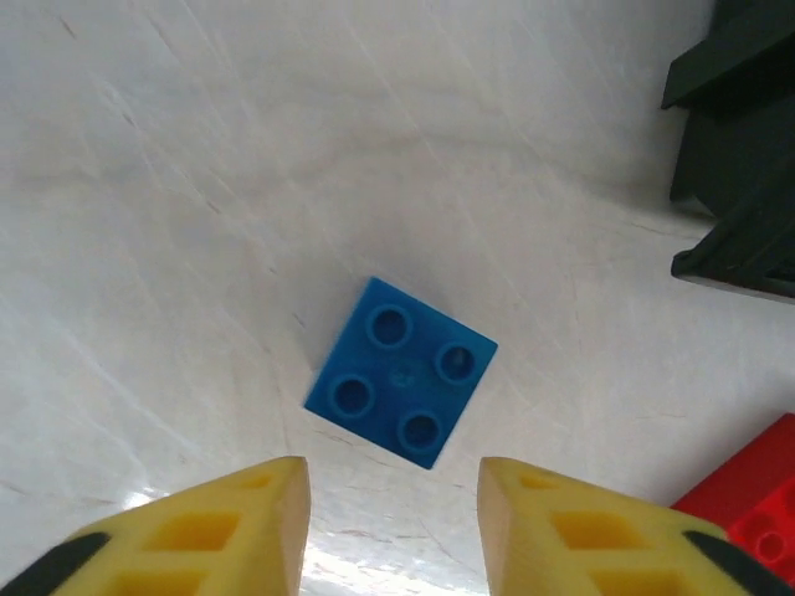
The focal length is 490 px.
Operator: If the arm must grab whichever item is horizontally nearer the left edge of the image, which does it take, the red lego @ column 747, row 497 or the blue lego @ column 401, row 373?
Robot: The blue lego
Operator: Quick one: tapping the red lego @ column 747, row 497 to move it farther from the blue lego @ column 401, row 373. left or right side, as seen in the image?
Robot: Left
